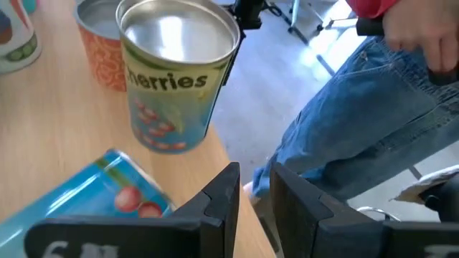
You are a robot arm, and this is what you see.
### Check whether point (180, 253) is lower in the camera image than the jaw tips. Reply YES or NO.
YES.

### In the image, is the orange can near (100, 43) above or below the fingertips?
The orange can near (100, 43) appears above the fingertips in the image.

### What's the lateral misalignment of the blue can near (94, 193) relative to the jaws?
For the blue can near (94, 193): 7.1 centimeters to the left.

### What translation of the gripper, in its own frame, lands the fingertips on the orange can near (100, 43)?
The fingertips will meet the orange can near (100, 43) after a gripper-frame move of 10.6 centimeters to the left, 5.8 centimeters up and 8.3 centimeters forward.

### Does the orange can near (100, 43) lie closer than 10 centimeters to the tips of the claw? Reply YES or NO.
NO

